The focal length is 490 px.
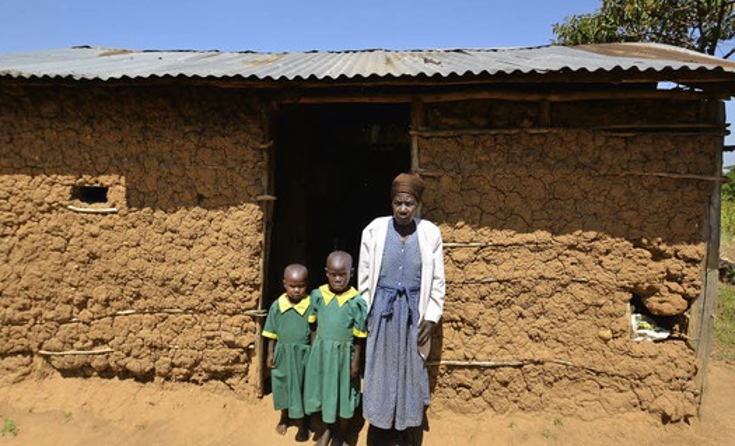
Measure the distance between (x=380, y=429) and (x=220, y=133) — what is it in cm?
257

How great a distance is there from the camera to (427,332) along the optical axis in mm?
3382

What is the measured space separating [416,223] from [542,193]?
1.00 meters

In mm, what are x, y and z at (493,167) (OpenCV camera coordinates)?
(927, -416, 3696)

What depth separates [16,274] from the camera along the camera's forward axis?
149 inches

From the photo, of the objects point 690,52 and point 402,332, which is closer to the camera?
point 402,332

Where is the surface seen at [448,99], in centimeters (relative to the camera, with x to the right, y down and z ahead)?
(59, -90, 363)

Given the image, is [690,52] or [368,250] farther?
[690,52]

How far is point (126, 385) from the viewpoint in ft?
13.0

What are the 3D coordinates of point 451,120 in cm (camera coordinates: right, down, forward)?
(62, -77, 371)

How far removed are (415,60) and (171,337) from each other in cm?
307

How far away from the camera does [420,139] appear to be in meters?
3.71

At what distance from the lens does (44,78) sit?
330 cm

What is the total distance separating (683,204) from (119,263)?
424cm

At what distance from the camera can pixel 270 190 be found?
12.7ft

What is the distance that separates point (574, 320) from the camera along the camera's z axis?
3.79 metres

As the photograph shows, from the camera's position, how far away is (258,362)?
13.0ft

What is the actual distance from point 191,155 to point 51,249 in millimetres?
1353

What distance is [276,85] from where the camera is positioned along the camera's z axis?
3.51 meters

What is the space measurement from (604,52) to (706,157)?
129 centimetres
